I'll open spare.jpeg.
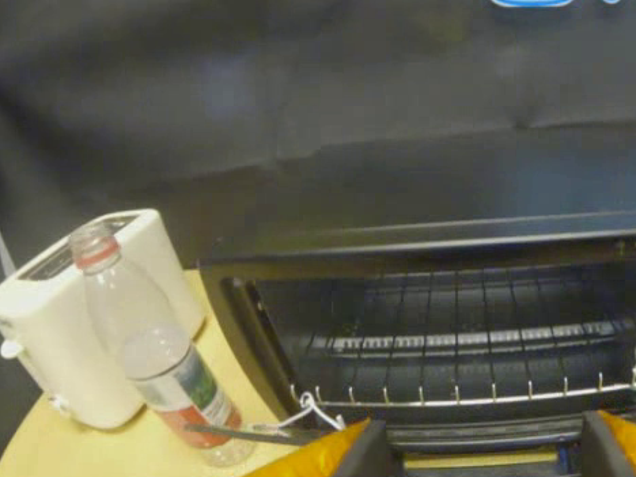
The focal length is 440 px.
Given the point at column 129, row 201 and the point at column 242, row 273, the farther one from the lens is the point at column 129, row 201.
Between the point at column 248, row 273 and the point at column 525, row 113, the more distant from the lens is the point at column 525, row 113.
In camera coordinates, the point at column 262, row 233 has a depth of 25.8 cm.
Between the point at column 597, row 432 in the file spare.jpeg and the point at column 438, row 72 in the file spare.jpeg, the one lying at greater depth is the point at column 438, row 72 in the file spare.jpeg.
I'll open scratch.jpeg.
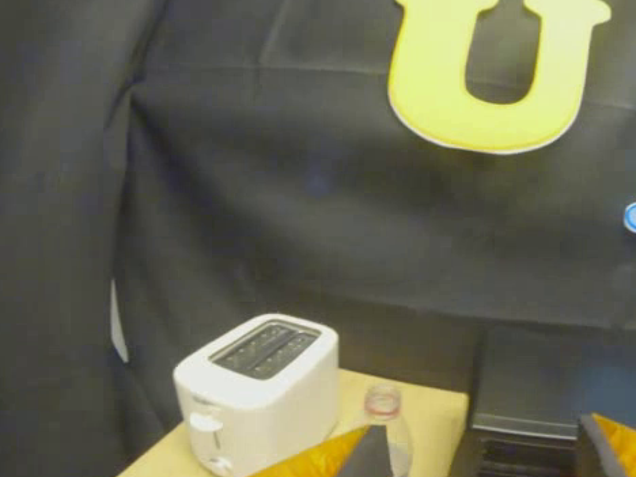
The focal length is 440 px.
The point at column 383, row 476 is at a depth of 13.2 cm.
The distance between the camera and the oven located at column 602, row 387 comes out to 36.9 cm.
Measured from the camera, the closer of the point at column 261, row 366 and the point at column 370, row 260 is the point at column 261, row 366.
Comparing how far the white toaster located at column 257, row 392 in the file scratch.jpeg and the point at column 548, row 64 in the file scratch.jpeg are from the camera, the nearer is the white toaster located at column 257, row 392 in the file scratch.jpeg.
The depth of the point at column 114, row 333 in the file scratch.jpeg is 91.4 cm.
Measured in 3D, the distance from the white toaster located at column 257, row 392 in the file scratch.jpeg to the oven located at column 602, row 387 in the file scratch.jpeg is 37.2 cm.
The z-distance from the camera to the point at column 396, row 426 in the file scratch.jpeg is 35.1 cm.
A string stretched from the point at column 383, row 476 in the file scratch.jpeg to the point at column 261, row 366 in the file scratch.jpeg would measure 37.5 cm.
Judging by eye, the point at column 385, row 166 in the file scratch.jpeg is 67.9 cm from the camera.
